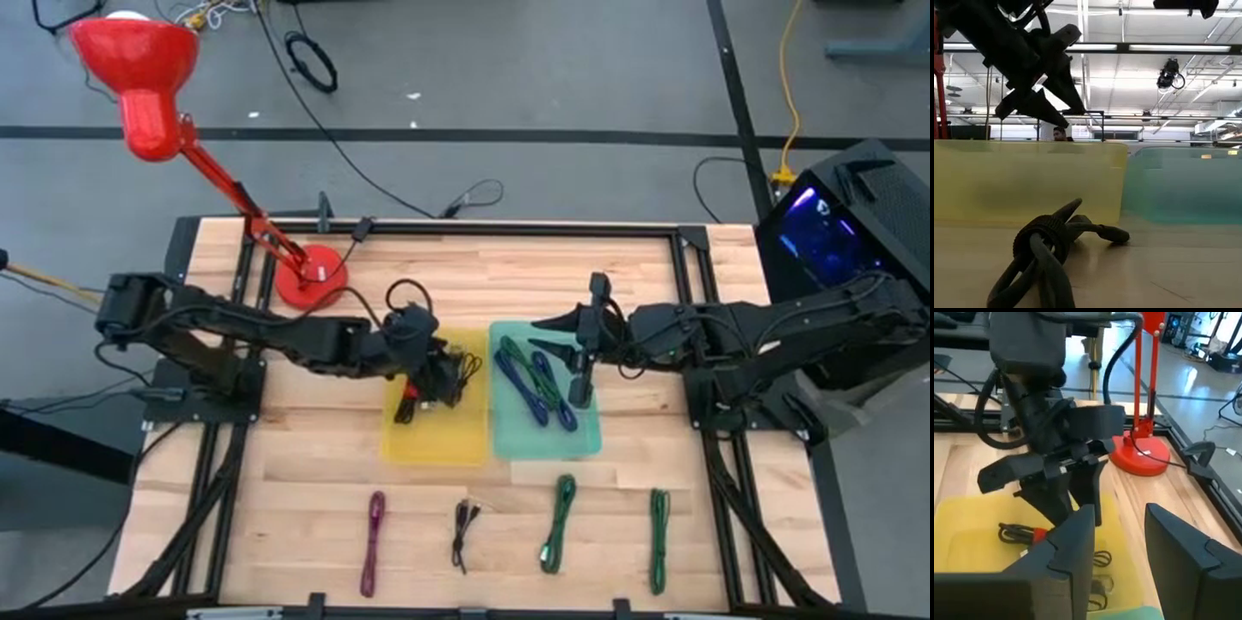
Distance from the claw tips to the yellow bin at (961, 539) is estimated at 38.5 cm.
